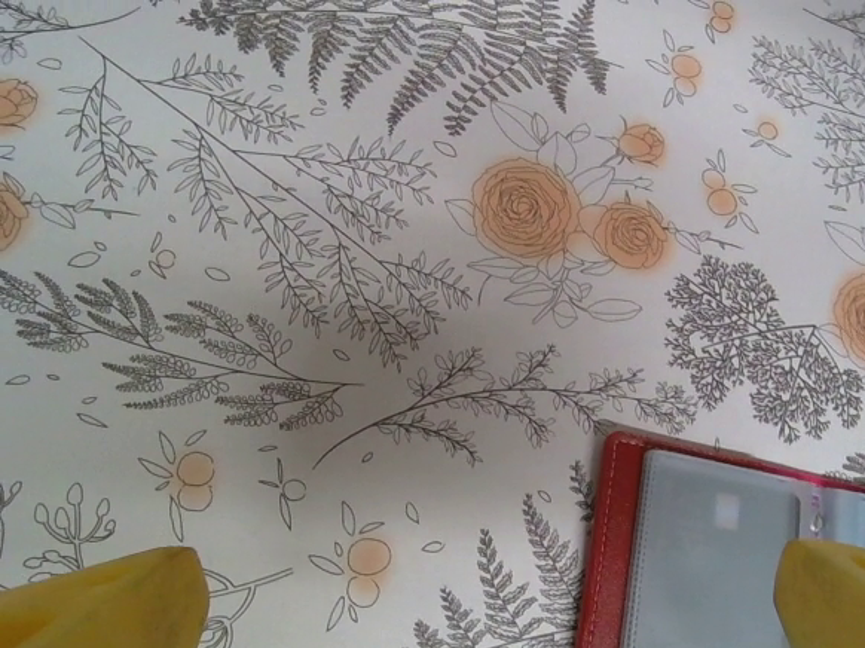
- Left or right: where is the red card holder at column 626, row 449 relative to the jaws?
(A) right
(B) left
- A
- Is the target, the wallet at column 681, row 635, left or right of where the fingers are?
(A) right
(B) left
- A
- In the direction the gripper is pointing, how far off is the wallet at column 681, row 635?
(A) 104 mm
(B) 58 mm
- B
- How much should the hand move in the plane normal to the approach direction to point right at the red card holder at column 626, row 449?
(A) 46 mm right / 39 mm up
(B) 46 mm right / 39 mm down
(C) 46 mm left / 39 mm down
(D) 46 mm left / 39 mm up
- B
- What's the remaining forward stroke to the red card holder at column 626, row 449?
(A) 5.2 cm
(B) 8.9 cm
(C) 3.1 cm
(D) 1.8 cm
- B
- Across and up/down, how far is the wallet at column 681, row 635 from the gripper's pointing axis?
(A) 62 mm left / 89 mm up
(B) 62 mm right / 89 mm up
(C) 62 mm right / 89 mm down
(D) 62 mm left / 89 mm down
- C
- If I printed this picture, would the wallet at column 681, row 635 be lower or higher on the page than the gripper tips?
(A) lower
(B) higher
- A
